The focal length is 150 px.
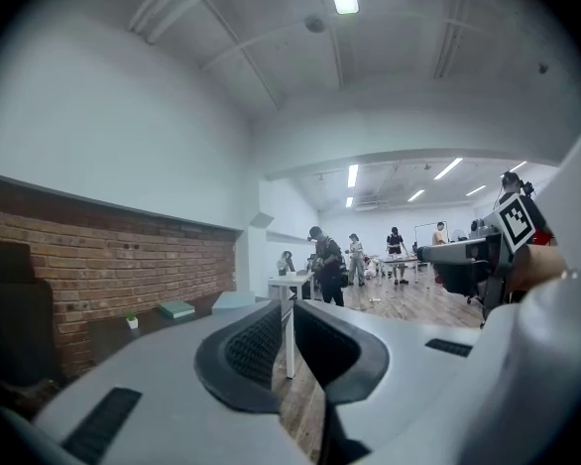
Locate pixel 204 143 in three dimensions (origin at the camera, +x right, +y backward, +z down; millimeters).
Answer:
(-787, -1134, -818)

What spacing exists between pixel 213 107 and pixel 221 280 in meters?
1.838

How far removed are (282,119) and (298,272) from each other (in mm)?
2435

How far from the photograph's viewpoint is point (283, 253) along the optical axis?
10.140 feet

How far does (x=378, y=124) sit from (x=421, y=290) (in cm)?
375.8

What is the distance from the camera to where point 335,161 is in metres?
1.553

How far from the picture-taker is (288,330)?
42.95 inches

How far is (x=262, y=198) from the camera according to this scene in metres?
1.710

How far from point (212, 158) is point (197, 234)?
73.6 cm

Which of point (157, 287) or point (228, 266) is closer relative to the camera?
point (157, 287)

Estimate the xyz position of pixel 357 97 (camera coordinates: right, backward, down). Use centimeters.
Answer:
(87.8, -144.3, -175.1)

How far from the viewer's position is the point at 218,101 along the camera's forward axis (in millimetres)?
1243

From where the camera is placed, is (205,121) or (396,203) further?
(396,203)

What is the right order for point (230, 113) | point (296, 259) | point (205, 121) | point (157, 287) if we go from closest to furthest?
point (157, 287)
point (205, 121)
point (230, 113)
point (296, 259)

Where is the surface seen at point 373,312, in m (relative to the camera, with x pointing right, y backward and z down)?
(1.440, -2.250, 1.408)

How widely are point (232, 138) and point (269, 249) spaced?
5.809 ft

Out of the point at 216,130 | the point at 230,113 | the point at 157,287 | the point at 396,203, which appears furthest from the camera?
the point at 396,203

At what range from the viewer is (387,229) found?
16.598ft

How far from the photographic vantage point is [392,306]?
2.341 metres

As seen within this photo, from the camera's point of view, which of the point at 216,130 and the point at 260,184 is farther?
the point at 260,184

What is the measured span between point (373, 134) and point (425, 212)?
5.397 meters

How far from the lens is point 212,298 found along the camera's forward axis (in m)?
1.169

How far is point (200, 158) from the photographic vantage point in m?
1.105
